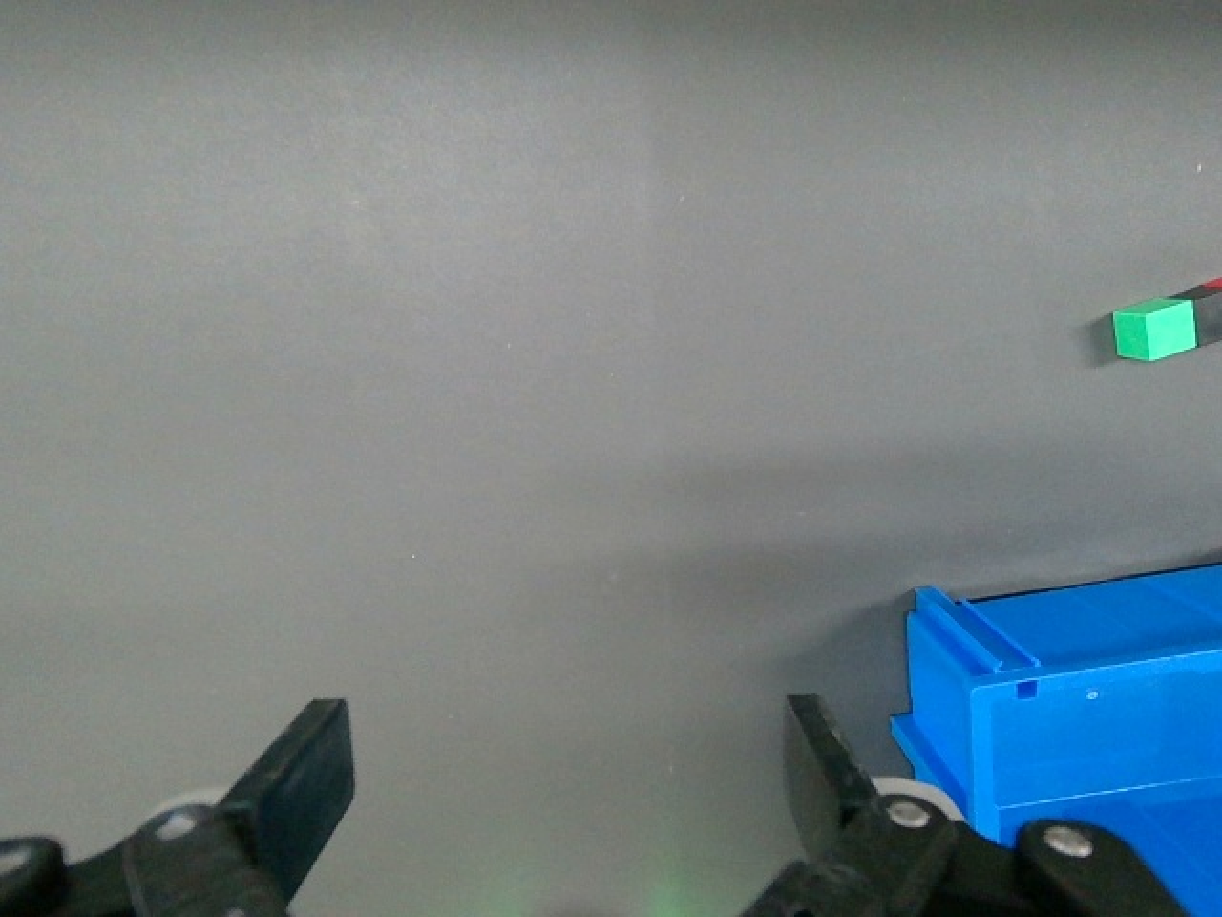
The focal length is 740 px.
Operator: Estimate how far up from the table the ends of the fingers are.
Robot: 41.5 centimeters
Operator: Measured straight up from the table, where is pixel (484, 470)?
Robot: 0.0 centimeters
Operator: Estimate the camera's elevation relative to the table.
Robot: 56.0 centimeters
